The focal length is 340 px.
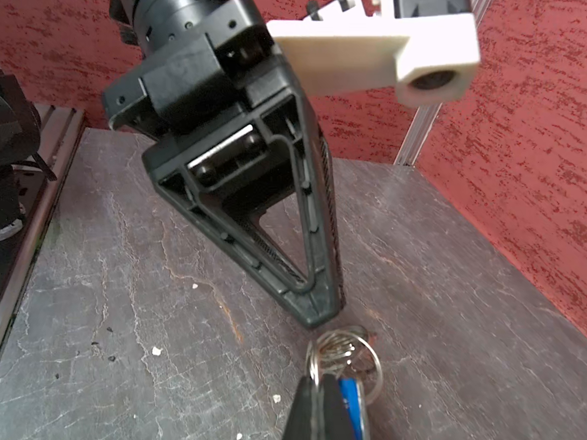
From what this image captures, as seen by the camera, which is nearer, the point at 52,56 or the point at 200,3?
the point at 200,3

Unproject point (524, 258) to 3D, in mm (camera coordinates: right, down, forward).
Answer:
(431, 66, 607)

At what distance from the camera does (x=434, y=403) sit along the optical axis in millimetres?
346

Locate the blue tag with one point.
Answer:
(352, 406)

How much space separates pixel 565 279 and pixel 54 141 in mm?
835

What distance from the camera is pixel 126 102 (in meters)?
0.12

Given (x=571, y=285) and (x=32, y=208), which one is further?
(x=571, y=285)

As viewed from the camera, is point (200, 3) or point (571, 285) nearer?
point (200, 3)

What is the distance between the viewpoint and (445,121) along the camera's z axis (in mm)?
781

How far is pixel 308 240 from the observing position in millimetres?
123

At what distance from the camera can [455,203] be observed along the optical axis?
745mm

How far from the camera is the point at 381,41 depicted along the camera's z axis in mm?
130

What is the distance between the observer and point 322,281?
0.12 metres

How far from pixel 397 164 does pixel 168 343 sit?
2.414 ft

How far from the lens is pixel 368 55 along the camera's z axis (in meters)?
0.14

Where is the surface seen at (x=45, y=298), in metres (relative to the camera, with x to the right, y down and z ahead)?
(-0.228, 0.067, 0.328)

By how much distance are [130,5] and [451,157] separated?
757 mm

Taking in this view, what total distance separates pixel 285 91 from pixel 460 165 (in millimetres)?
737
